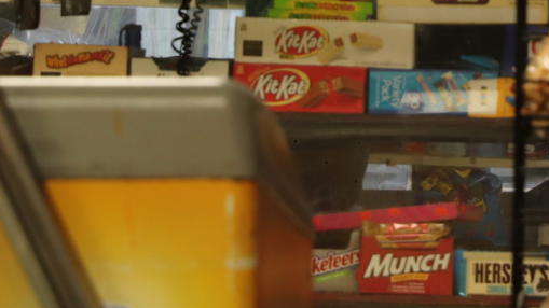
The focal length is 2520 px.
estimated depth of the kitkat box at (304, 87) (meters): 3.75
longest extent of the kitkat box at (304, 87) (meters): 0.20
longest side of the cardboard box at (324, 43) (meters): 0.27
